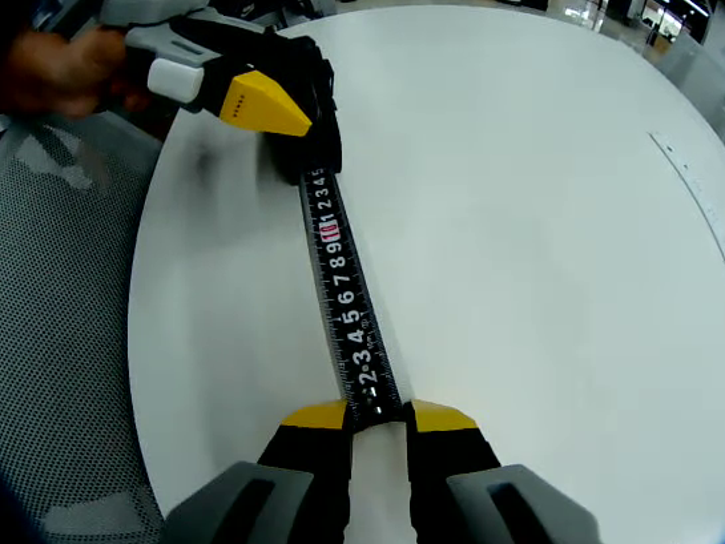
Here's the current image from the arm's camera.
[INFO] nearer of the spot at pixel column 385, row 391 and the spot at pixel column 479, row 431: the spot at pixel column 479, row 431
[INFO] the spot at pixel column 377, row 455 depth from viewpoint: 4.6 inches
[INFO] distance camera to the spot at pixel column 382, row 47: 10.5 inches
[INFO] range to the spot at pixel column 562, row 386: 4.6 inches
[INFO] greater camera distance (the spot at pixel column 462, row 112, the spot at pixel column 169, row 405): the spot at pixel column 462, row 112
